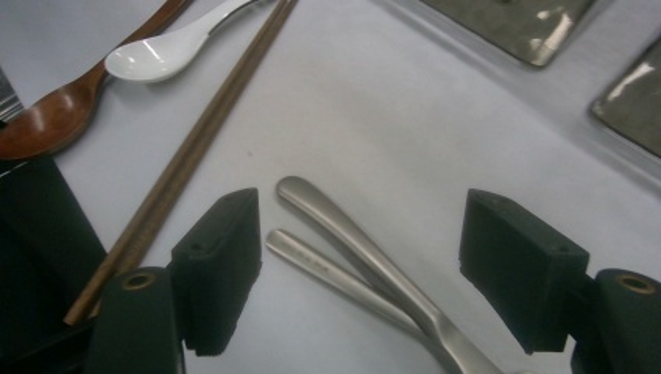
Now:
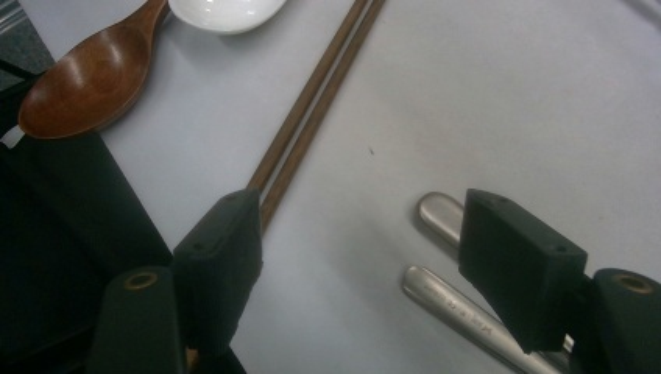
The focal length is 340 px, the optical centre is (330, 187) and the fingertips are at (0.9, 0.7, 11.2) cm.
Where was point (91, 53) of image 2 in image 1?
[51, 104]
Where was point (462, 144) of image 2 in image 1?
[316, 142]
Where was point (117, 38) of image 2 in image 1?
[71, 91]
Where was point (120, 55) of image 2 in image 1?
[72, 103]
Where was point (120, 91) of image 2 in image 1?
[70, 126]
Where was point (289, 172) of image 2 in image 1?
[187, 172]
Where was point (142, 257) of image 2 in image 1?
[75, 254]
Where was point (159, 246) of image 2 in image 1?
[92, 244]
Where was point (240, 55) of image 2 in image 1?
[161, 97]
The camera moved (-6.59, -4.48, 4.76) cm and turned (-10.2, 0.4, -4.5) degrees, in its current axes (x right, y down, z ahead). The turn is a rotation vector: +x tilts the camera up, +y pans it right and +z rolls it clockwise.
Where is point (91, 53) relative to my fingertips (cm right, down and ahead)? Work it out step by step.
Same point in image 1: (51, 104)
Lens distortion: small
Without the rotation = (51, 104) rotated by (10.2, -0.4, 4.5) degrees = (38, 11)
Parallax in x = 38 - 91 = -53 px
Pixels from centre = 38 - 330 = -292 px
Depth = (focal length * move right - pixels from centre * move ahead) / parallax = (340 * (-6.59) - (-292) * 4.76) / (-53) = (-2240.6 - (-1389.92)) / (-53) = -850.68 / (-53) = 16.1 cm
Right of the camera ~ -11.5 cm
Down from the camera ~ -6.4 cm
Offset = (right, down, depth) - fingertips = (-11.5, -6.4, 16.1) - (0.9, 0.7, 11.2) = (-12.4, -7.1, 4.9) cm
Would the fingertips close on that exact spot? no
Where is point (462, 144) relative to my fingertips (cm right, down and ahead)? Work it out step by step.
Same point in image 1: (316, 142)
Lens distortion: small
Without the rotation = (316, 142) rotated by (10.2, -0.4, 4.5) degrees = (319, 77)
Parallax in x = 319 - 462 = -143 px
Pixels from centre = 319 - 330 = -11 px
Depth = (focal length * move right - pixels from centre * move ahead) / parallax = (340 * (-6.59) - (-11) * 4.76) / (-143) = (-2240.6 - (-52.36)) / (-143) = -2188.24 / (-143) = 15.3 cm
Right of the camera = (x - centre x) * depth / focal length = (462 - 330) * 15.3 / 340 = 5.9 cm
Down from the camera = (y - centre y) * depth / focal length = (144 - 187) * 15.3 / 340 = -1.9 cm
Offset = (right, down, depth) - fingertips = (5.9, -1.9, 15.3) - (0.9, 0.7, 11.2) = (5.0, -2.6, 4.1) cm
Would the fingertips close on that exact spot? no
